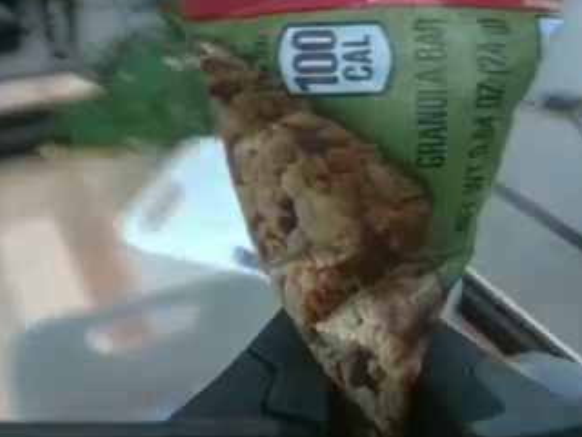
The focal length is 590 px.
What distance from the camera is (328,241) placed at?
3.01 inches

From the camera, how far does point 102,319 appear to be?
1.006 feet

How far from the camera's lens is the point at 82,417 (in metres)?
0.327

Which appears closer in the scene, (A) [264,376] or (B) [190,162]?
(A) [264,376]

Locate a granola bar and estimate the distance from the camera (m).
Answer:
(364,213), 0.075 m

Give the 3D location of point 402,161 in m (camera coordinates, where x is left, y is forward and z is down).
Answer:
(-0.014, 0.075, -0.007)

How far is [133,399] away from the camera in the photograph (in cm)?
34.0

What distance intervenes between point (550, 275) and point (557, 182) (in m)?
0.635

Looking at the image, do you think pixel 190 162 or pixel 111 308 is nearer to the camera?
pixel 111 308

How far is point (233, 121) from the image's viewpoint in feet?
0.252

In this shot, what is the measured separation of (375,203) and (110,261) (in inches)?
16.21

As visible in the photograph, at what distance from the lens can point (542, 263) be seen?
6.431ft

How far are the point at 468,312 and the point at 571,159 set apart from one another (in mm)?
2451

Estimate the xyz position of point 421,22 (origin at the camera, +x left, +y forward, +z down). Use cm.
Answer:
(-1.6, 7.2, -2.4)

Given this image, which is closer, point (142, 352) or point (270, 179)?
point (270, 179)

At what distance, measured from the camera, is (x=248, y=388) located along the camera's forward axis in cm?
6.6

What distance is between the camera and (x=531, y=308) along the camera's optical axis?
178.3 cm

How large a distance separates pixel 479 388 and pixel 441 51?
4.0 cm
